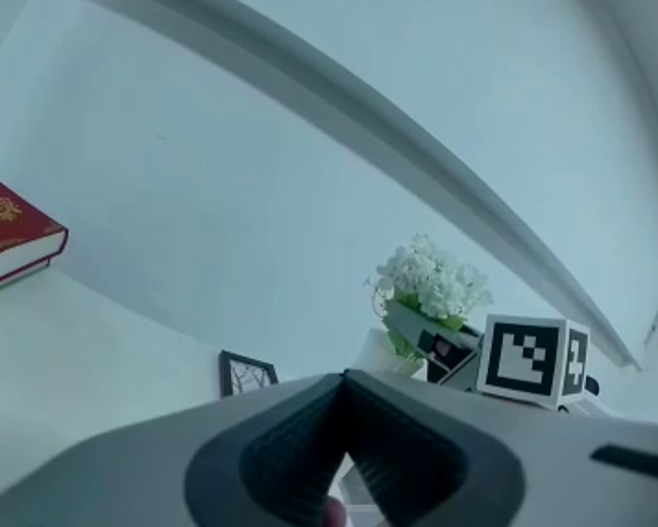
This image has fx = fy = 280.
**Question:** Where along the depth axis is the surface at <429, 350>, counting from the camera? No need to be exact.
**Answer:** 25 cm

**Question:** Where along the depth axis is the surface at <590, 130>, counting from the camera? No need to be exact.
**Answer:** 96 cm

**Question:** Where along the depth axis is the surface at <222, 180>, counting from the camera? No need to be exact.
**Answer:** 82 cm

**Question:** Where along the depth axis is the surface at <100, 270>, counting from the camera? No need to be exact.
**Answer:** 82 cm

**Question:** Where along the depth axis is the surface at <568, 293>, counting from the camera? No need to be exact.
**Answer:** 137 cm

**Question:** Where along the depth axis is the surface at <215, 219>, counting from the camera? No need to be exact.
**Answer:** 85 cm

